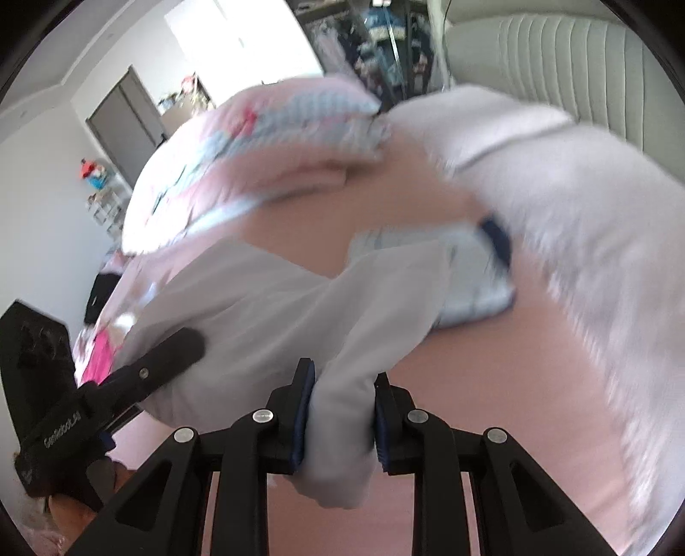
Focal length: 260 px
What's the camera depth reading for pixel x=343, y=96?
The scene depth at pixel x=343, y=96 is 494mm.
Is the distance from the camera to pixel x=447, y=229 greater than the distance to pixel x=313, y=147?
no
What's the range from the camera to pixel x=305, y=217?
From the viewpoint of this photo, pixel x=305, y=217 is 552mm away.
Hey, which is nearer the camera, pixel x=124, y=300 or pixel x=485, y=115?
Comparing pixel x=124, y=300 and pixel x=485, y=115, the smaller distance from the camera belongs to pixel x=485, y=115.
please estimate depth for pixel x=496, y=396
The estimated depth of pixel x=496, y=396 from the camera is 200mm.
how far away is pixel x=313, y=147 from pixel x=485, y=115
distance from pixel x=485, y=115 to pixel x=313, y=147 is roughly 448mm
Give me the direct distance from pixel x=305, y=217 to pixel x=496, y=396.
The distance from pixel x=305, y=217 to pixel x=496, y=396 is 493mm.
